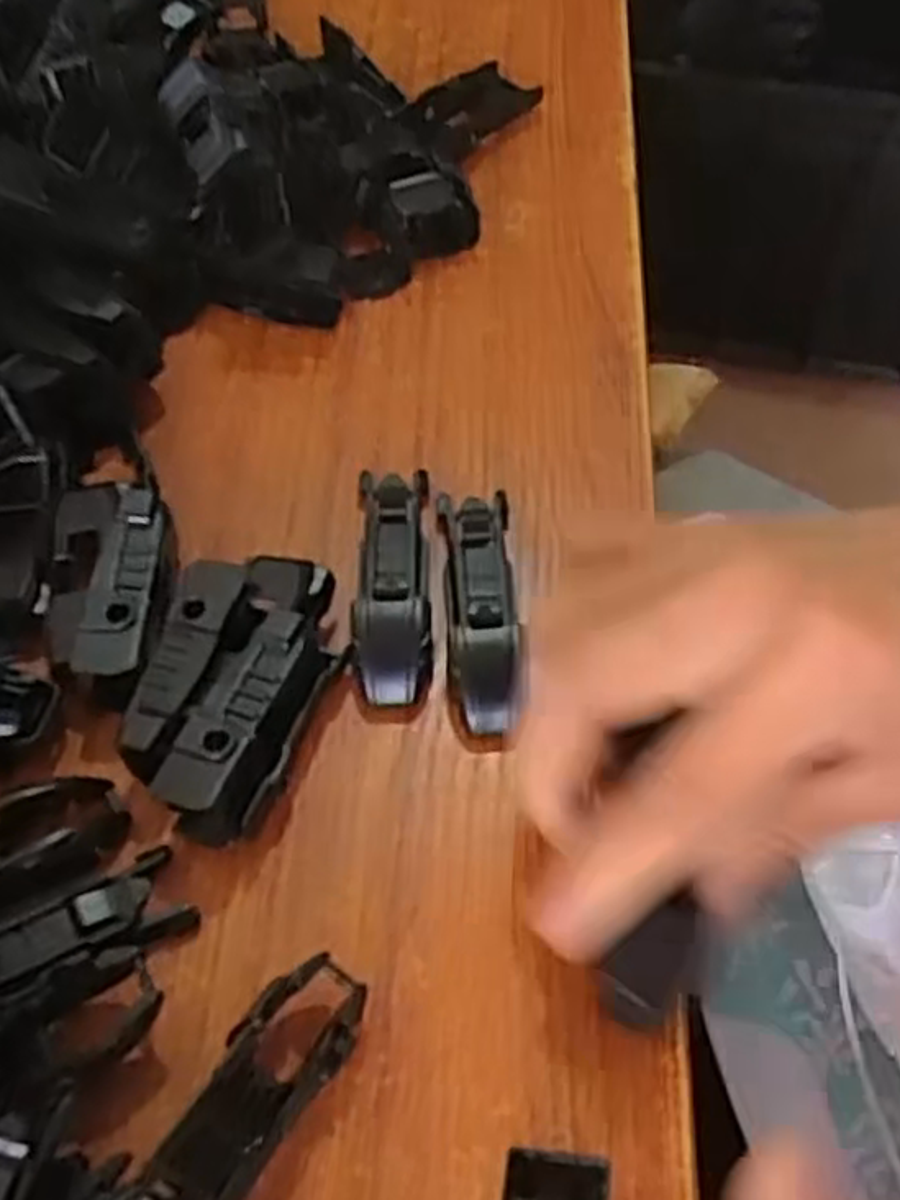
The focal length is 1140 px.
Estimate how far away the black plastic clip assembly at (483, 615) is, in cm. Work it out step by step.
Edge pixels: (473, 496), (489, 737)
True size ~ 6.3 cm
Size in the image = sqrt((489 - 473)**2 + (737 - 496)**2) = 242 px
Depth = focal length * true size / size in the image = 1140 * 6.3 / 242 = 29.7 cm
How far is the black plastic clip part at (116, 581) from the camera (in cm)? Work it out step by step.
Edge pixels: (119, 481), (100, 680)
True size ~ 4.9 cm
Size in the image = sqrt((119 - 100)**2 + (680 - 481)**2) = 200 px
Depth = focal length * true size / size in the image = 1140 * 4.9 / 200 = 27.9 cm
